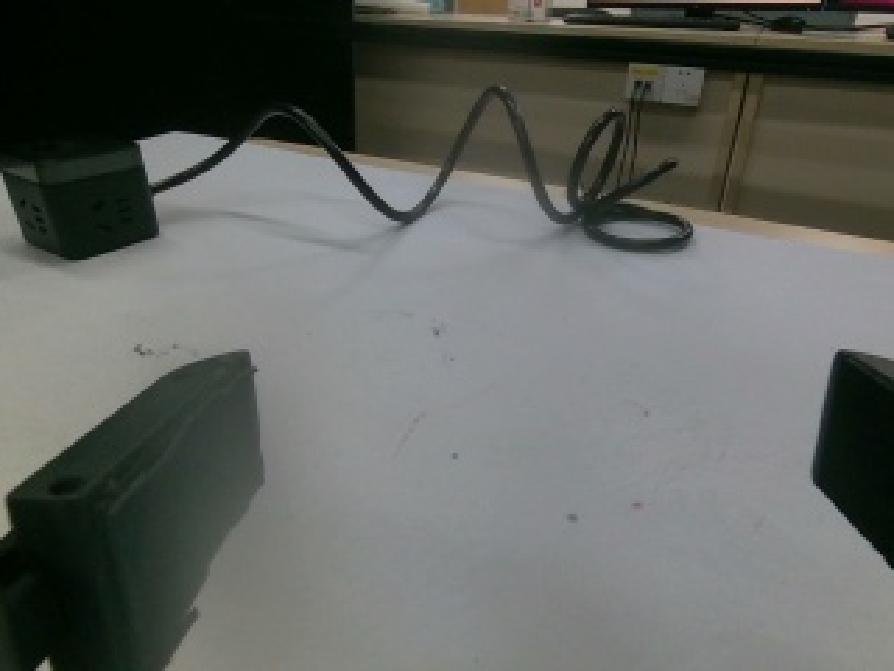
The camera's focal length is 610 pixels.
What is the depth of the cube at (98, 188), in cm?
33.6
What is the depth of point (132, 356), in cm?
26.0
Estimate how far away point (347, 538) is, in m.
0.179
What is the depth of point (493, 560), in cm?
17.3
